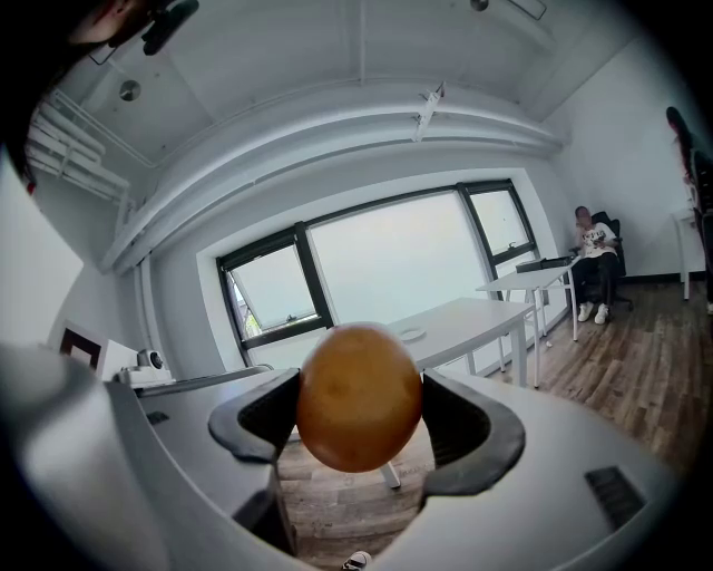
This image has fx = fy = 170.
The additional distance from the camera to the point at [508, 229], beyond the point at [362, 177], is 34.2 centimetres.
Between the point at [342, 439] and the point at [357, 284], the one closer to the camera is the point at [342, 439].
The food at [360, 396] appears at a camera distance of 7.5 centimetres.
Measured point to point, the point at [388, 143] and the food at [360, 396] are 146.7 centimetres apart.
By my estimate, the point at [287, 330] is 137.3 centimetres from the camera.
The scene depth at the point at [342, 335] is 10.0 centimetres.
